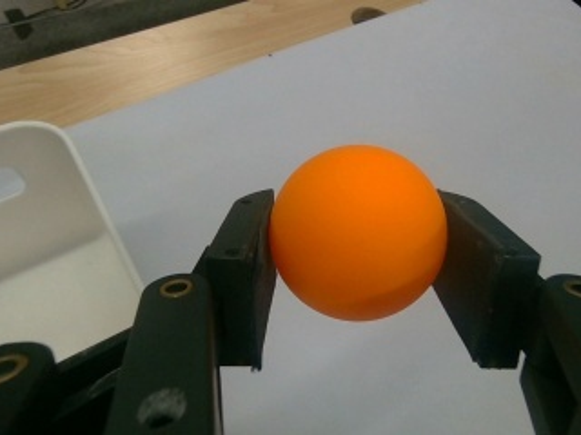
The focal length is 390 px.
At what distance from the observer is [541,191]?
12.62 inches

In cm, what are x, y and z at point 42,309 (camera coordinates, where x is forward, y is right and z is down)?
(23.5, -14.4, 5.3)

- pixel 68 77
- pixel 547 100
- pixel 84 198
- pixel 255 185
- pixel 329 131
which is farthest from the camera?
pixel 547 100

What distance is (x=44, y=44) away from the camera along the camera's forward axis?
49.98 inches

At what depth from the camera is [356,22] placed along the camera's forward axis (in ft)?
1.43

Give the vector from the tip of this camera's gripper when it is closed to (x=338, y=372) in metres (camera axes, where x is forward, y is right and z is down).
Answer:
(0.125, 0.013, 0.088)

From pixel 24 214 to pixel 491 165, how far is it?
33.7 centimetres

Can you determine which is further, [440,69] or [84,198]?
[440,69]

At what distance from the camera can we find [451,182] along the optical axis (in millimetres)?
314

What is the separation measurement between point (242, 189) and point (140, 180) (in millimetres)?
73

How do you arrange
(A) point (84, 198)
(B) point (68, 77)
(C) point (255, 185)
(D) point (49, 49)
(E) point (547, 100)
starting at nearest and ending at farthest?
(A) point (84, 198)
(C) point (255, 185)
(B) point (68, 77)
(E) point (547, 100)
(D) point (49, 49)

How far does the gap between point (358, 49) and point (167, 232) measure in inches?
10.00

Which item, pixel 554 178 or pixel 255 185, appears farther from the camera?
pixel 554 178

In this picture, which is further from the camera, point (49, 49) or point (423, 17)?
point (49, 49)

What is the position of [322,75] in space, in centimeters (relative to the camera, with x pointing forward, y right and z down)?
(35.7, 2.9, -13.0)

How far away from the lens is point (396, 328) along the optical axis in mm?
253

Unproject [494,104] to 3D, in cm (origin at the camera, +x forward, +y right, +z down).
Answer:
(36.4, 19.6, -10.9)

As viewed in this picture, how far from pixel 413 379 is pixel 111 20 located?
59.22 inches

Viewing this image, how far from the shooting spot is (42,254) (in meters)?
0.24

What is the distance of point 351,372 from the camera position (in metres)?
0.24

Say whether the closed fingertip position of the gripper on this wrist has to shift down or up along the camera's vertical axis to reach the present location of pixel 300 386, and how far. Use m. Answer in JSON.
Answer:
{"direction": "down", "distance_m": 0.094}

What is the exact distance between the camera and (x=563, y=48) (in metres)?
0.42

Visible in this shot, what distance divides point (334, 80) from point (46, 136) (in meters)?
0.24

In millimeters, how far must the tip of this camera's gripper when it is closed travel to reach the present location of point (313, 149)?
212

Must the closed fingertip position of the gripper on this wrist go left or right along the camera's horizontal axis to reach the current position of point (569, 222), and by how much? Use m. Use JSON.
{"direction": "right", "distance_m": 0.213}

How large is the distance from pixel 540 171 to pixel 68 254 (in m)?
0.37

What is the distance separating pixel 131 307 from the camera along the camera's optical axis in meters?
0.24
